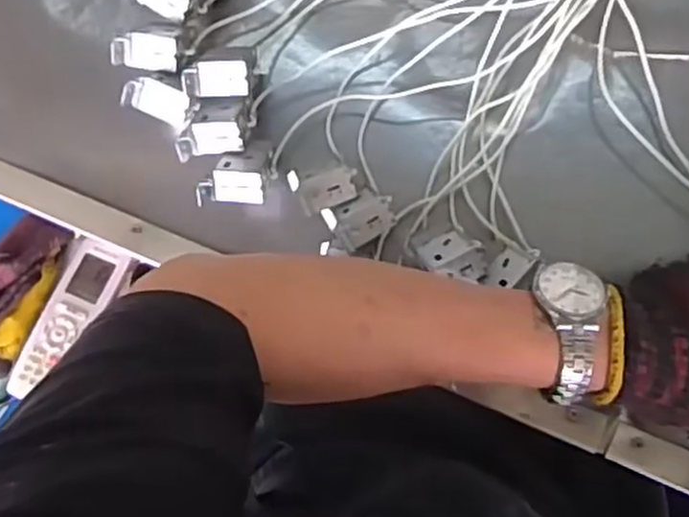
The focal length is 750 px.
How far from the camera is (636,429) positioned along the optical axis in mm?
492

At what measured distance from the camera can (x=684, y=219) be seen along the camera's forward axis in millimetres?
513

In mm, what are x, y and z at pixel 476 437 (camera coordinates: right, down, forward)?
(102, 138, 584)

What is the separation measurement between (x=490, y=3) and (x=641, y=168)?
0.15 m

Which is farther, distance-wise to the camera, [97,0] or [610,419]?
[97,0]

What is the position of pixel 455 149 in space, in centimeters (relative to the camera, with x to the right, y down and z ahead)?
(7.3, -7.2, 50.2)

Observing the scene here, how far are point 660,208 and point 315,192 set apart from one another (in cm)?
23.2

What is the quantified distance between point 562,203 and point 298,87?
20.3cm

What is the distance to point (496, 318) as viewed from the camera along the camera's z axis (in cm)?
39.3

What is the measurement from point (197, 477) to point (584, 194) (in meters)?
0.36

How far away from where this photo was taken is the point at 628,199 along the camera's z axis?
0.52 m

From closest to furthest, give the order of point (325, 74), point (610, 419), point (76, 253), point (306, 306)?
point (306, 306) < point (610, 419) < point (325, 74) < point (76, 253)

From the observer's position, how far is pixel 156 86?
0.50 meters

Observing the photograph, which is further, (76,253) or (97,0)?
(76,253)

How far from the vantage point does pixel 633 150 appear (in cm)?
51.8

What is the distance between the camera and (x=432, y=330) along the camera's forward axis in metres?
0.39

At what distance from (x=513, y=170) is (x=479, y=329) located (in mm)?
178

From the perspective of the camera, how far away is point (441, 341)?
0.39 metres

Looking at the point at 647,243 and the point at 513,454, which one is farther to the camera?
the point at 513,454

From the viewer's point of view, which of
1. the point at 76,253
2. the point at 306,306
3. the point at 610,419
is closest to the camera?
the point at 306,306

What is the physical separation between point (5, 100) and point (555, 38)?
15.89 inches

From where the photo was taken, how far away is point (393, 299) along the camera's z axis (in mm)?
378

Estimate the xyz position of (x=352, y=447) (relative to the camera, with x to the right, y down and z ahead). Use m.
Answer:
(0.006, 0.143, 0.570)
